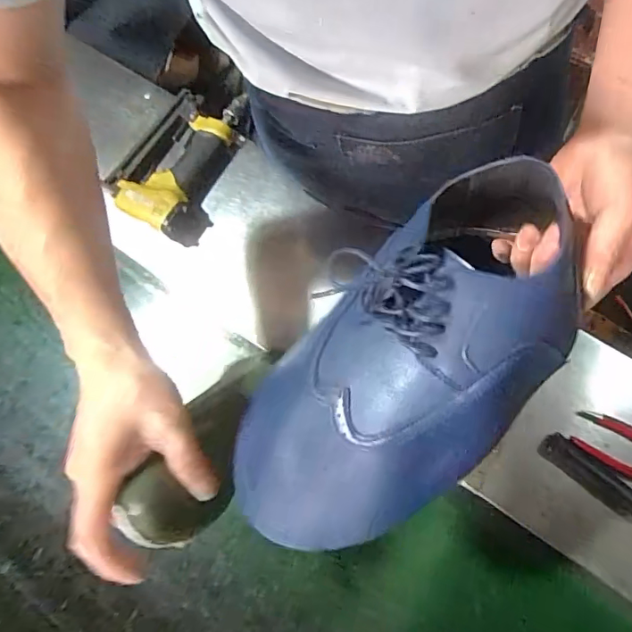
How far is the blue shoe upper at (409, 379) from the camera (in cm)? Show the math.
Edge pixels: (566, 194), (262, 536)
Real size ~ 26.3 cm
Size in the image = sqrt((566 - 262)**2 + (536 - 194)**2) = 458 px
Focal length ~ 500 px
Depth = focal length * real size / size in the image = 500 * 26.3 / 458 = 28.7 cm
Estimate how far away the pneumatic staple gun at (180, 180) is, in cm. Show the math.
Edge pixels: (242, 94), (162, 234)
Real size ~ 21.1 cm
Size in the image = sqrt((242 - 162)**2 + (234 - 94)**2) = 161 px
Depth = focal length * real size / size in the image = 500 * 21.1 / 161 = 65.5 cm
